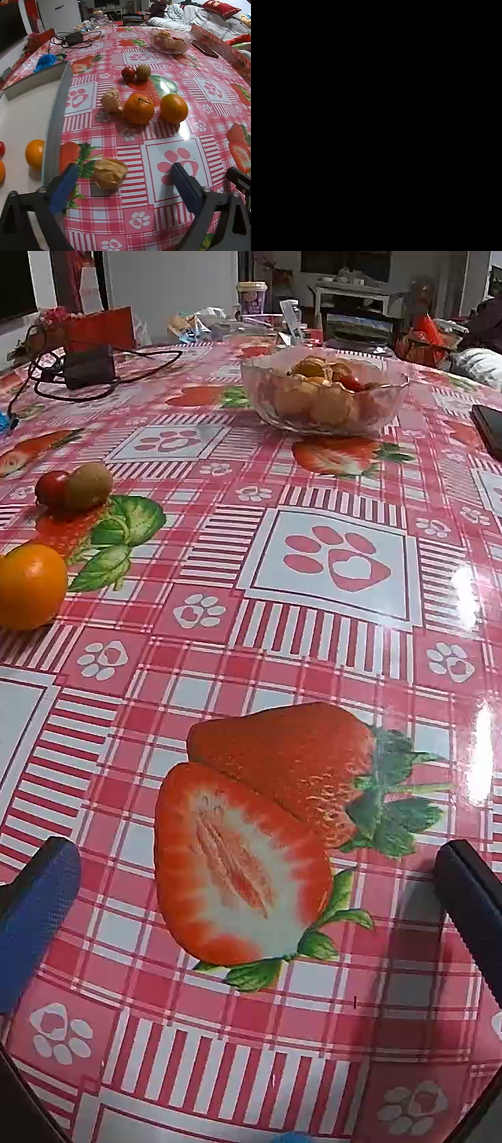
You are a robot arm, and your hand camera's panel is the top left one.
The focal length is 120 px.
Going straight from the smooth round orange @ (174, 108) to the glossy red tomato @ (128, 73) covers 9.9 centimetres.
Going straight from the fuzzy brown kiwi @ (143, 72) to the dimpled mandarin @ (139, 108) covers 8.8 centimetres.
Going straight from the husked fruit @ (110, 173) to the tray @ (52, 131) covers 8.0 centimetres.
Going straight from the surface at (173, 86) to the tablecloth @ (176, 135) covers 9.2 centimetres.
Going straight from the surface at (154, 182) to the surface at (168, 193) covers 1.9 centimetres.
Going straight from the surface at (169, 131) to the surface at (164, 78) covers 10.9 centimetres.
